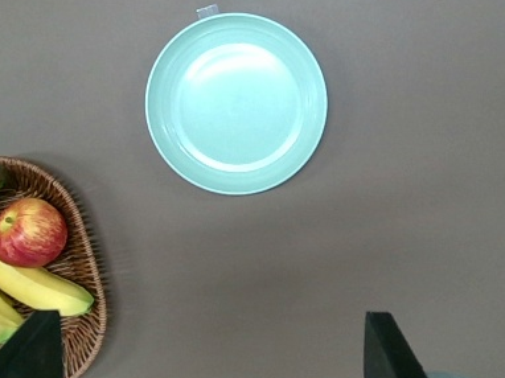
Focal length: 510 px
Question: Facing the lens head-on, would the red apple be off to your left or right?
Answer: Right.

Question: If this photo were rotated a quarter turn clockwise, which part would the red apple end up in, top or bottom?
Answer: Top.

